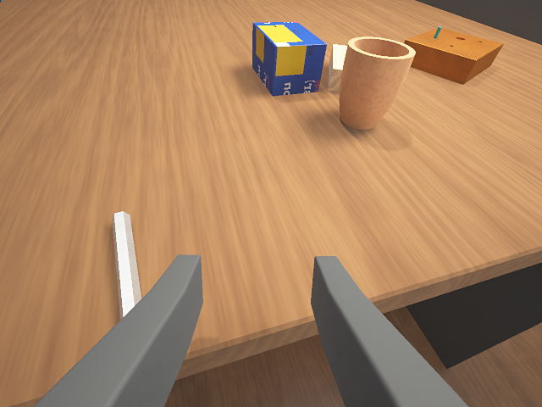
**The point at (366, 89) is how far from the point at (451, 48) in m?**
0.226 meters

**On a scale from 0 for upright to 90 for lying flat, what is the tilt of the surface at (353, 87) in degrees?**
5°

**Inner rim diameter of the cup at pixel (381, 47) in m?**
0.044 meters

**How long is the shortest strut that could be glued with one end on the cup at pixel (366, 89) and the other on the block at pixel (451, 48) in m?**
0.159 meters

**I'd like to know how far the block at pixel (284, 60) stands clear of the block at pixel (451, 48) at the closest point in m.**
0.155 meters

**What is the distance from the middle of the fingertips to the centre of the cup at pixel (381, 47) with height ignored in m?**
0.214 meters

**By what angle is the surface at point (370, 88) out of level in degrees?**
86°

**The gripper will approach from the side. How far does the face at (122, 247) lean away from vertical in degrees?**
90°

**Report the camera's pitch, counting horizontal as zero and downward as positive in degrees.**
46°

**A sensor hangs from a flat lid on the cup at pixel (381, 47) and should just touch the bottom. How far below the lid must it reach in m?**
0.059 meters

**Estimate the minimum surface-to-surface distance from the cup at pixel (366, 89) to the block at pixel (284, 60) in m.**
0.040 meters

